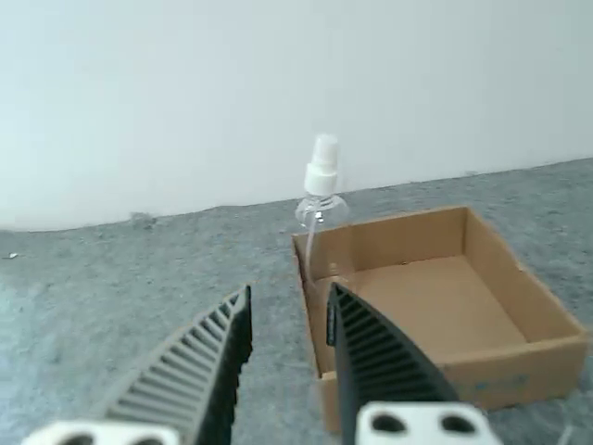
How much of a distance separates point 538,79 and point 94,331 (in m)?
0.553

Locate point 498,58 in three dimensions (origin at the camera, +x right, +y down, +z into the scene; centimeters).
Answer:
(23.0, -18.9, 47.6)

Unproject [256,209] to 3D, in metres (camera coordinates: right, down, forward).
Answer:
(-0.050, -0.020, 0.528)

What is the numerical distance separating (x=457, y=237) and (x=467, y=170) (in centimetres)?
18.4

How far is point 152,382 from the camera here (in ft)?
0.286

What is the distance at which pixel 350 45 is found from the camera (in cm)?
47.6

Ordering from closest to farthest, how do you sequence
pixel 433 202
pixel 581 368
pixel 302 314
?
pixel 581 368 < pixel 302 314 < pixel 433 202

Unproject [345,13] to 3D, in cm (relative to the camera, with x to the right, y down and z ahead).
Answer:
(5.4, -23.1, 45.7)

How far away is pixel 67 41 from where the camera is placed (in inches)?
18.46

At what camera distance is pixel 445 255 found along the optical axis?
1.390 feet

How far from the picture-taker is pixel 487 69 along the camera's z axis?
483 mm

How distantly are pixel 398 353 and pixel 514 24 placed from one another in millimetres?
490

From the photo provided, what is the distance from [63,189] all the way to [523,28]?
60.9 centimetres

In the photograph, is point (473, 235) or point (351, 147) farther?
point (351, 147)

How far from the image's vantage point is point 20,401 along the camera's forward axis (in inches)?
13.67

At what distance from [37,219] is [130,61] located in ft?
0.943

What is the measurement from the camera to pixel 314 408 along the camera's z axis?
295mm

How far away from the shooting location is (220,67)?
49.2 centimetres

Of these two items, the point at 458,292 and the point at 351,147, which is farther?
the point at 351,147

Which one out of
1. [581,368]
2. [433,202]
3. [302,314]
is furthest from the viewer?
[433,202]

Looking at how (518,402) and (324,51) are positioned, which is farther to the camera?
(324,51)

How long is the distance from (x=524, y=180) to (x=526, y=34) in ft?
0.545

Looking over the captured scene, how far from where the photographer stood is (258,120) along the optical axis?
0.529m
